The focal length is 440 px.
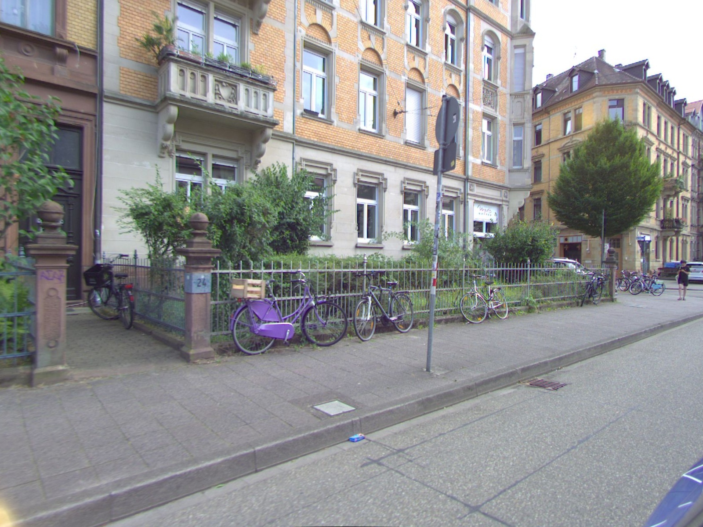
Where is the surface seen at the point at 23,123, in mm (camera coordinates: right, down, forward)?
(-3939, -1626, 5179)

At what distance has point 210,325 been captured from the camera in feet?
18.9

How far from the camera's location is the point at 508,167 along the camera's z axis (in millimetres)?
21974

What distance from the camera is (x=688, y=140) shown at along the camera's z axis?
45.5 m

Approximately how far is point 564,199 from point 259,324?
2240cm

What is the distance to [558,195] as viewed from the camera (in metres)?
24.4

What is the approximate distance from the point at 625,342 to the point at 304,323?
252 inches

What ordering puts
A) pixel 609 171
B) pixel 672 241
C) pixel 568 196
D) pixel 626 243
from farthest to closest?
pixel 672 241 > pixel 626 243 > pixel 568 196 > pixel 609 171

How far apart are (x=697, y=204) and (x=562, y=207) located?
120ft

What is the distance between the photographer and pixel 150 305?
7.31m

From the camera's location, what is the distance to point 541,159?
1684 inches

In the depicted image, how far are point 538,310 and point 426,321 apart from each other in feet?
14.9

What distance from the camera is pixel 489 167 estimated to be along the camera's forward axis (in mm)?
20842

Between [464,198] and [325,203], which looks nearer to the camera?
[325,203]

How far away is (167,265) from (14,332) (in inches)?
81.5

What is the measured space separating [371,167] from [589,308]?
8.32 metres

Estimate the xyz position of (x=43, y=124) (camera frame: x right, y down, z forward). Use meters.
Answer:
(-3.68, -1.60, 5.15)

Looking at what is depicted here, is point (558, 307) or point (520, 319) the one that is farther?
point (558, 307)

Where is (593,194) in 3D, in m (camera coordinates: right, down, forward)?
(12.50, -3.42, 22.64)

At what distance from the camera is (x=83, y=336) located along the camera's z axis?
22.1 feet

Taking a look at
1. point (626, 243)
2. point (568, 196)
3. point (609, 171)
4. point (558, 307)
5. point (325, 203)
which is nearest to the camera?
point (558, 307)

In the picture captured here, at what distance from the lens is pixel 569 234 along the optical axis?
3903cm

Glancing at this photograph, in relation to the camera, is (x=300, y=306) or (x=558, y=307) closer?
(x=300, y=306)
